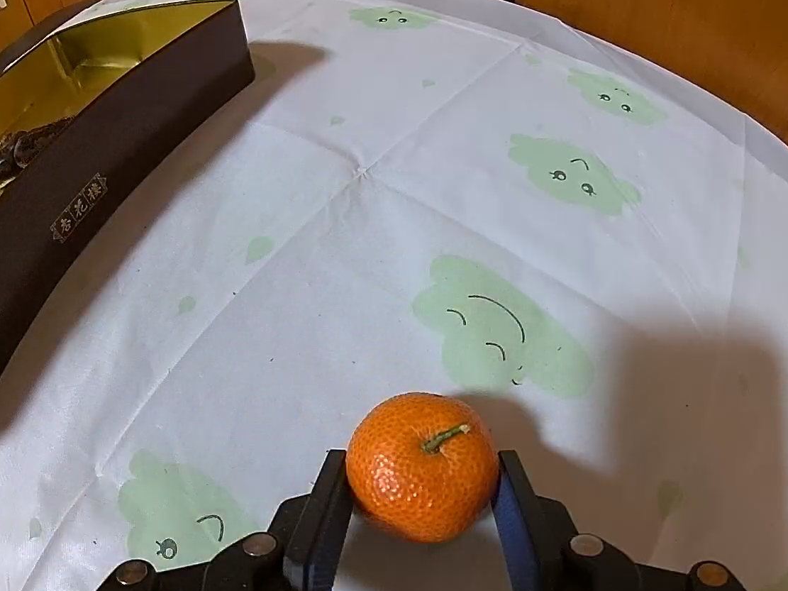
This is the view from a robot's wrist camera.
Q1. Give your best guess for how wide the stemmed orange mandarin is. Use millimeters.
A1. Around 38 mm, I'd say.

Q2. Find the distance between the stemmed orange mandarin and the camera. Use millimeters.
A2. The stemmed orange mandarin sits about 97 mm away.

